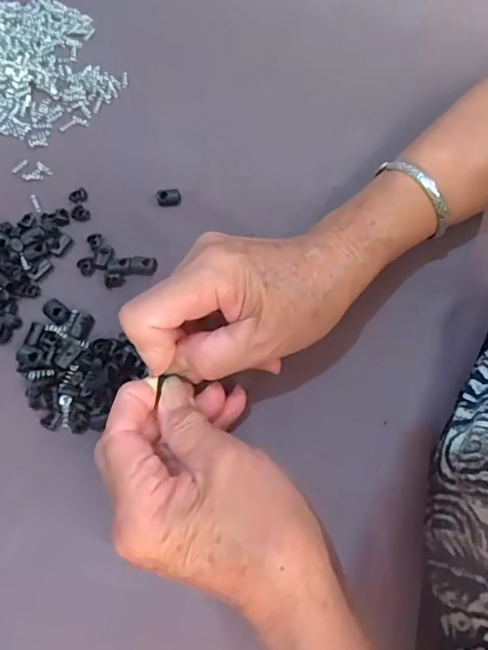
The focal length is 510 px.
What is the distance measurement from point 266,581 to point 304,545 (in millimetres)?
20

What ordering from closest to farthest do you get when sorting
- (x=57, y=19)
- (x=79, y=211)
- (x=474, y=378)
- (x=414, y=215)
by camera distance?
(x=414, y=215) → (x=474, y=378) → (x=79, y=211) → (x=57, y=19)

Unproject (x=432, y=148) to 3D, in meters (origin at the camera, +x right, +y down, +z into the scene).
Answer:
(0.112, -0.105, 0.278)

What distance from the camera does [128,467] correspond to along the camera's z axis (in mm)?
253

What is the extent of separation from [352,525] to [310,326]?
10.7cm

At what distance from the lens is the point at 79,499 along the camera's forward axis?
0.338 meters

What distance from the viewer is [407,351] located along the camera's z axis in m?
0.305

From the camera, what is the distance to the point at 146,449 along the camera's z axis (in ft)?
0.855

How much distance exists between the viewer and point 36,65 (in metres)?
0.404

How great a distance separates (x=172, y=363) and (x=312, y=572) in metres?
0.113

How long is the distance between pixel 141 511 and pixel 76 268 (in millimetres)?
172

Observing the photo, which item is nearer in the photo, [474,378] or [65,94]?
[474,378]

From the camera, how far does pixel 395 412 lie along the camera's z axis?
0.983ft

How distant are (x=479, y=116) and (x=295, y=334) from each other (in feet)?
0.567

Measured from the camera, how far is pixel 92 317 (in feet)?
1.118

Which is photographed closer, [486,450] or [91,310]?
[486,450]

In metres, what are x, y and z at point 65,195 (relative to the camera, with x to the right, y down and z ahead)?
(-0.123, -0.095, 0.369)

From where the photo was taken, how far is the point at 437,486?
32.1 centimetres

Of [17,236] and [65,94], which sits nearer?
[17,236]

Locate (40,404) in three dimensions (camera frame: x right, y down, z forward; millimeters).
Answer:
(-113, 39, 327)

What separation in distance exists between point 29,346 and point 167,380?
0.101m

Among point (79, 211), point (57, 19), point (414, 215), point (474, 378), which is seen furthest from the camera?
point (57, 19)

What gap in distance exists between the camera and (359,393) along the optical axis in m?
0.306
